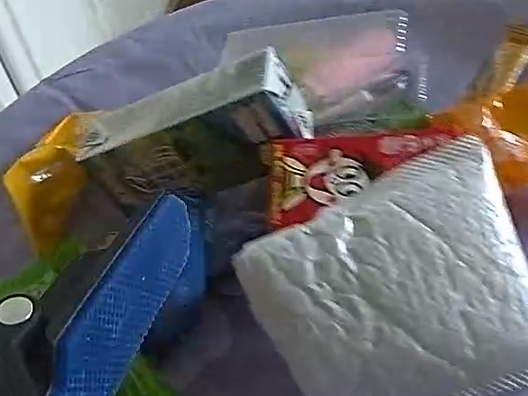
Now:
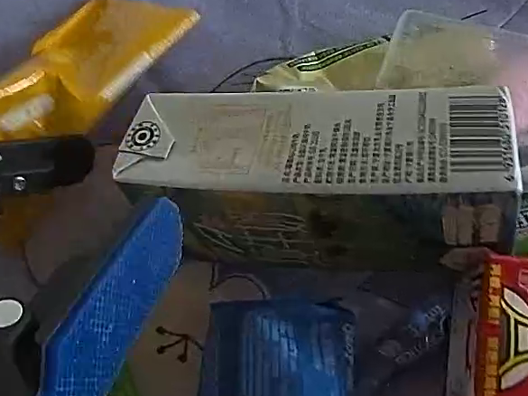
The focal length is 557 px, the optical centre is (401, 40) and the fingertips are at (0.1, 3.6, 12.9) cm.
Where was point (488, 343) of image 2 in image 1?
[274, 187]
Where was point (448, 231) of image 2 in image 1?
[247, 132]
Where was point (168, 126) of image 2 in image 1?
[104, 128]
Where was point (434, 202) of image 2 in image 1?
[227, 111]
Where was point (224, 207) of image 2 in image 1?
[133, 157]
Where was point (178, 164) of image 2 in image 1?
[108, 142]
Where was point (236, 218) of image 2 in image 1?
[141, 163]
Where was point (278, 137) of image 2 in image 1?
[155, 111]
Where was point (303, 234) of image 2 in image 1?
[178, 161]
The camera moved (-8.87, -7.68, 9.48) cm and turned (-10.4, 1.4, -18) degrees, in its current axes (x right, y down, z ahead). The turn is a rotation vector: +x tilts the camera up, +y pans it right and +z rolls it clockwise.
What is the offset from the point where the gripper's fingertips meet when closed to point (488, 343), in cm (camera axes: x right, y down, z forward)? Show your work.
In image 1: (274, 187)
Lens distortion: too large to triangulate
Depth ≈ 12.7 cm
Right of the camera ≈ 2.3 cm
Down from the camera ≈ 7.8 cm
Offset = (right, down, depth) - fingertips = (2.3, 7.8, 12.7) - (0.1, 3.6, 12.9) = (2.2, 4.2, -0.2) cm
Between the fingers? no
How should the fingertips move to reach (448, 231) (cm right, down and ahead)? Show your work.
In image 1: (247, 132)
Lens distortion: small
Corrected for the turn = (247, 132) rotated by (10.4, -1.4, 18) degrees = (228, -22)
Parallax in y = -22 - 231 = -253 px
Pixels from centre = -22 - 40 = -62 px
Depth = (focal length * move down - pixels from centre * move ahead) / parallax = (557 * (-7.68) - (-62) * 9.48) / (-253) = (-4277.76 - (-587.76)) / (-253) = -3690 / (-253) = 14.6 cm
Right of the camera ≈ 1.3 cm
Down from the camera ≈ 5.2 cm
Offset = (right, down, depth) - fingertips = (1.3, 5.2, 14.6) - (0.1, 3.6, 12.9) = (1.2, 1.6, 1.7) cm
Between the fingers? no
